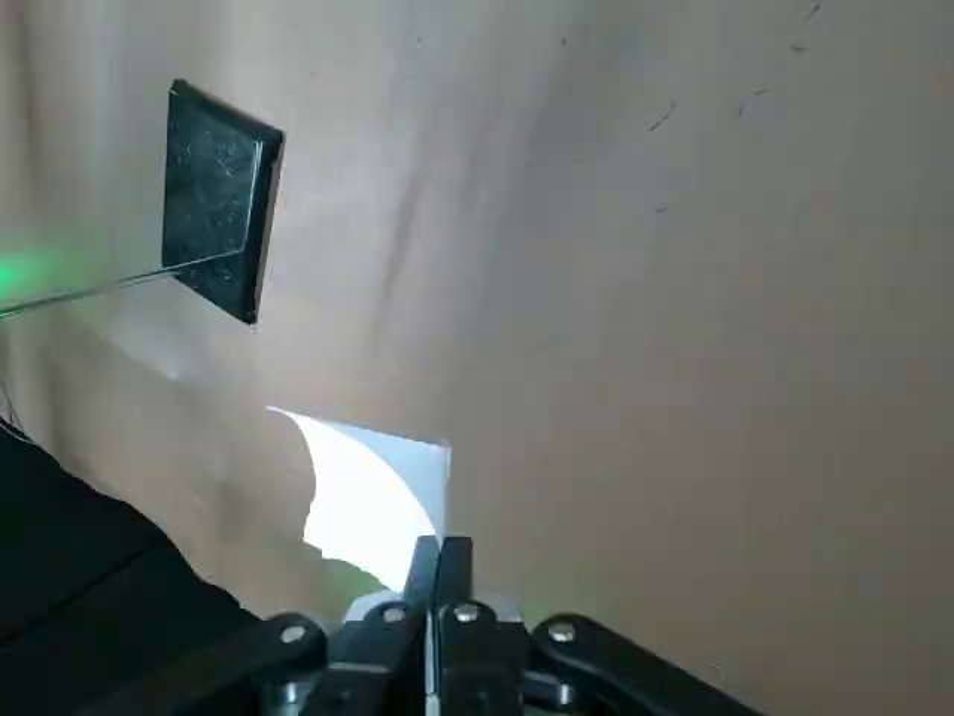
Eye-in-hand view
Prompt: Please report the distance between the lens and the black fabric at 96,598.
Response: 85.4 cm

